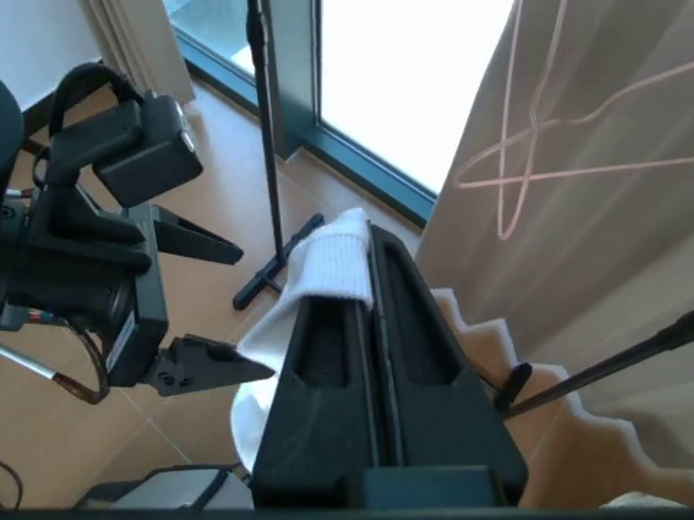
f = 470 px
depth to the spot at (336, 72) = 142 centimetres.
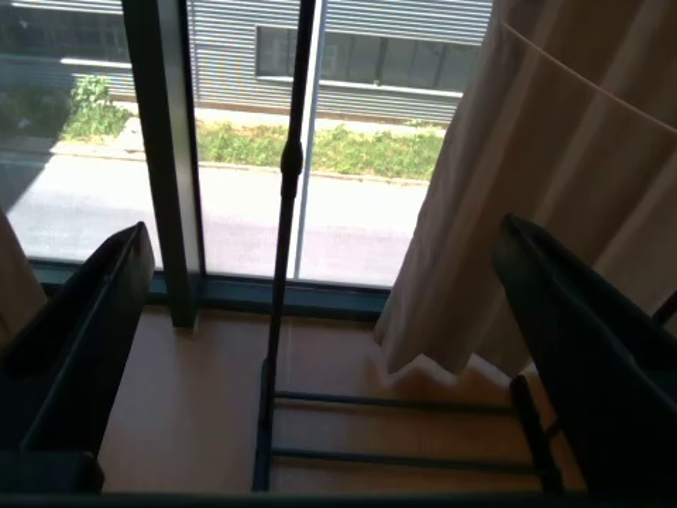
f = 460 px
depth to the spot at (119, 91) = 109 centimetres.
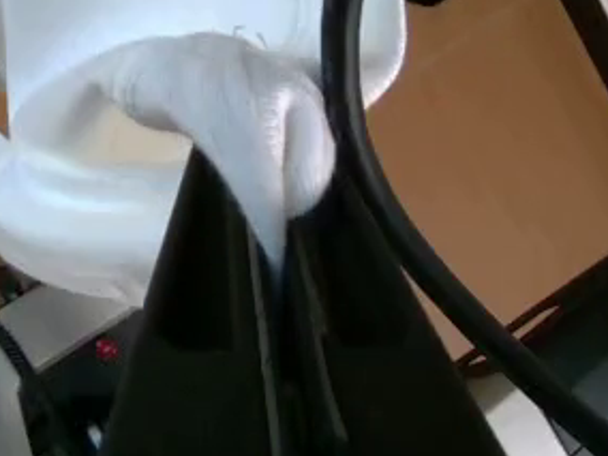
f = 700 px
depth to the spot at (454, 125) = 153 centimetres.
